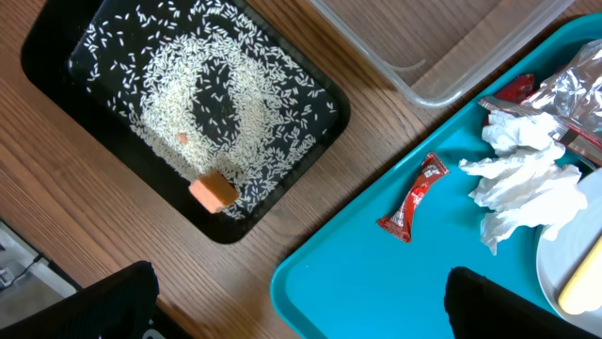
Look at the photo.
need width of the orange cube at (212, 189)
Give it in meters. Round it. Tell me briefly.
Width-wise, the orange cube at (212, 189) comes in at 0.04 meters.

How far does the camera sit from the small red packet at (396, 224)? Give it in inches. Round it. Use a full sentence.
The z-distance from the camera to the small red packet at (396, 224) is 11 inches.

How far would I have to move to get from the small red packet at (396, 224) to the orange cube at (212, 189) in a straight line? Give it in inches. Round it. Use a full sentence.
The Euclidean distance from the small red packet at (396, 224) to the orange cube at (212, 189) measures 7 inches.

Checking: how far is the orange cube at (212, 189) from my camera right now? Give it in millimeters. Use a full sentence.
In this image, the depth of the orange cube at (212, 189) is roughly 289 millimeters.

